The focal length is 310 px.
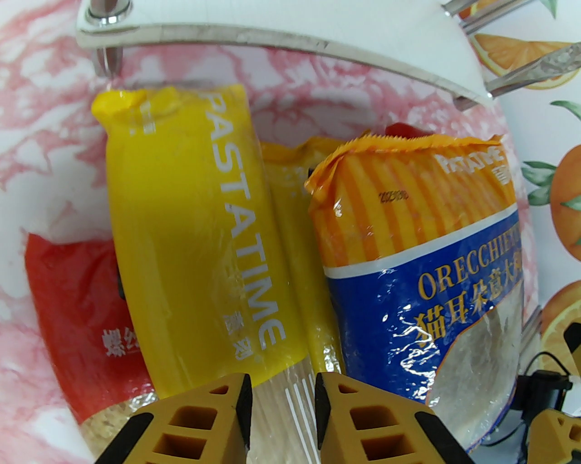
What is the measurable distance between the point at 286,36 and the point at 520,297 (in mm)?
235

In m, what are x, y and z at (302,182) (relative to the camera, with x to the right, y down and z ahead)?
(0.011, -0.028, 0.167)

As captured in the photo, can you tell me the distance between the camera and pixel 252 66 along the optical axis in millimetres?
228

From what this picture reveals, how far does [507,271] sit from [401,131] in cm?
11.3

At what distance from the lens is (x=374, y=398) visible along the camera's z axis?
0.070 metres

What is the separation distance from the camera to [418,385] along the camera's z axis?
0.119 metres

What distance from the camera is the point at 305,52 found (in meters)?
0.255

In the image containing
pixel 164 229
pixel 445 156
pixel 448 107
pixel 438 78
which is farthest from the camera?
pixel 448 107

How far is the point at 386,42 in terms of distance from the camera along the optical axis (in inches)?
8.48

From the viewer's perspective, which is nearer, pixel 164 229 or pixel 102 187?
pixel 164 229

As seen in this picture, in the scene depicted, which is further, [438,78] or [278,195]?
[438,78]

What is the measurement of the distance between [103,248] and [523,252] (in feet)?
2.113

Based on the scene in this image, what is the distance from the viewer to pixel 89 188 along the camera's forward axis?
164mm

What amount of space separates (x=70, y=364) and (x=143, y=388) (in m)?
0.040

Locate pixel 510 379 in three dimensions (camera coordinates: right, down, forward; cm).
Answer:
(17.6, 11.2, 15.9)

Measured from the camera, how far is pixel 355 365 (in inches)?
5.10

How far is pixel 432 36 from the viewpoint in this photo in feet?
0.875

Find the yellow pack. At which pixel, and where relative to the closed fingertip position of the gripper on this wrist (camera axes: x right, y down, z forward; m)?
(180,254), offset (-0.036, -0.037, 0.030)
